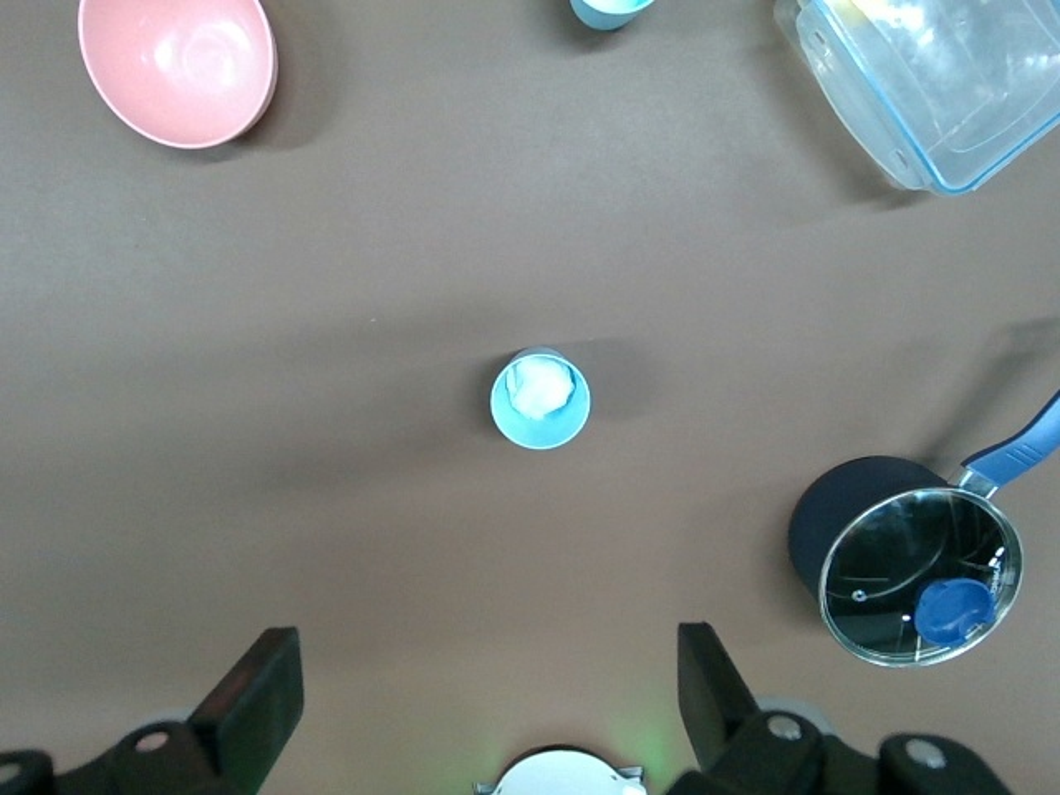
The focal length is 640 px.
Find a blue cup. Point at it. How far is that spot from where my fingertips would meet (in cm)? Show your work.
Where the fingertips would meet: pixel (491, 633), depth: about 16.4 cm
Blue cup: pixel (550, 431), depth: about 54.5 cm
Ahead = object depth - fingertip depth = 54.5 - 16.4 = 38.1 cm
Right of the fingertips: about 2.5 cm
Down from the fingertips: about -3.3 cm
Straight-line distance = sqrt(ahead^2 + right^2 + down^2) = sqrt(38.1^2 + 2.5^2 + (-3.3)^2) = 38.3 cm
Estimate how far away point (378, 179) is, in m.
0.53
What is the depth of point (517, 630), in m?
0.65
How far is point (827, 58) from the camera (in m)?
0.47
